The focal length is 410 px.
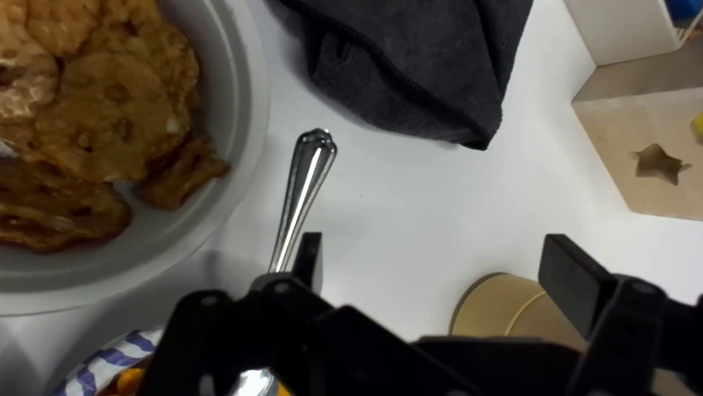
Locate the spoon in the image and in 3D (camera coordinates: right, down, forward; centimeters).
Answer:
(300, 198), at (-2.3, 0.0, 18.3)

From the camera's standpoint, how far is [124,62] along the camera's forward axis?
0.151 m

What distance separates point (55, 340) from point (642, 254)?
482mm

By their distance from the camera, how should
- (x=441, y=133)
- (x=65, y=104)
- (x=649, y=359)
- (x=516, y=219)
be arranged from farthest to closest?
1. (x=516, y=219)
2. (x=441, y=133)
3. (x=65, y=104)
4. (x=649, y=359)

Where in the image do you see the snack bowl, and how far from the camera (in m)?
(247,98), 0.164 m

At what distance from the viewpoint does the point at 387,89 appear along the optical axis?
0.233 meters

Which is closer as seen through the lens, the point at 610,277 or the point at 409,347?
the point at 409,347

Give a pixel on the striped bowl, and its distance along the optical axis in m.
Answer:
[114, 354], 0.187 m

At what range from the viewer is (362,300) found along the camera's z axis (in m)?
0.264

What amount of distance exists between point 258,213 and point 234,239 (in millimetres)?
19

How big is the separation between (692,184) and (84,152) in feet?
1.330

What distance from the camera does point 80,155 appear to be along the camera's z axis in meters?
0.165

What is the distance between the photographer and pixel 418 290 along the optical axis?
28.4cm

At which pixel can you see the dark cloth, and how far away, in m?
(416, 59), 0.226 m

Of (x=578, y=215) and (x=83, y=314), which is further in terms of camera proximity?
(x=578, y=215)

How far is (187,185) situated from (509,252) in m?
0.249

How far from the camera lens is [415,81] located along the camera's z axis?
8.98 inches

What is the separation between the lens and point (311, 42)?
223mm

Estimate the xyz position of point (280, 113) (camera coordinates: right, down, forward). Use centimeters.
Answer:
(-4.0, -4.7, 22.9)

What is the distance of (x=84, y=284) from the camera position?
0.461ft

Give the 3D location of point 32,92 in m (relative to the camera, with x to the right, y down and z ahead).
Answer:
(-0.117, -0.039, 0.151)
